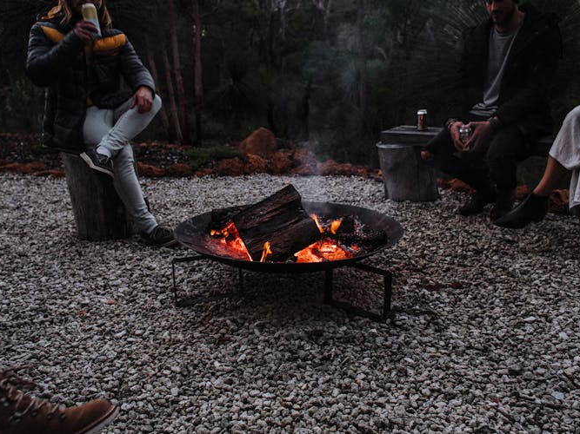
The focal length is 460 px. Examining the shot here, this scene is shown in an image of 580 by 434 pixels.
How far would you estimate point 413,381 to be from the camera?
1.93 meters

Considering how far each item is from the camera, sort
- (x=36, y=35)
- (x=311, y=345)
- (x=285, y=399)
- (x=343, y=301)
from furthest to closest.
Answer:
(x=36, y=35) → (x=343, y=301) → (x=311, y=345) → (x=285, y=399)

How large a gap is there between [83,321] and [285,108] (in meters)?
7.26

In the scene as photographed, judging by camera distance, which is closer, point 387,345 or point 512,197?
point 387,345

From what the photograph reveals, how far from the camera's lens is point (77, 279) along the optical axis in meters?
2.95

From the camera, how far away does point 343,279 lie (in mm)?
2840

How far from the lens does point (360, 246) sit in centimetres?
259

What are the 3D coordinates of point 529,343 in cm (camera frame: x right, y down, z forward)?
(113, 60, 220)

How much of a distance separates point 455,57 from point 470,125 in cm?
214

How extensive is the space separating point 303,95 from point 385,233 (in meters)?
6.78

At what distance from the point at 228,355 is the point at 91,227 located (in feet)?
6.54

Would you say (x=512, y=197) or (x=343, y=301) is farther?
(x=512, y=197)

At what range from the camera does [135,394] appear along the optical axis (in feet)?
6.16

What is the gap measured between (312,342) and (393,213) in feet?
7.35

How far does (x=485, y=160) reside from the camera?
12.3ft

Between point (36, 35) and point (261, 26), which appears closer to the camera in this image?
point (36, 35)

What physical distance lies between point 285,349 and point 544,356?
117cm

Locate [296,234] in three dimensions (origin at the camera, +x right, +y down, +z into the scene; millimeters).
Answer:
(31, 93, 2420)

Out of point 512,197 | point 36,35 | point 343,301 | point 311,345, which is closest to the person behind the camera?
point 311,345

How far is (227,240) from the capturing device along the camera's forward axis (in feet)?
8.94

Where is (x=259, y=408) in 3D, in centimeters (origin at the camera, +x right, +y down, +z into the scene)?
(-12, 74, 178)

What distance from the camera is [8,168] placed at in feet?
19.8

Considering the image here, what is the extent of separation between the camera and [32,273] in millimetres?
3030
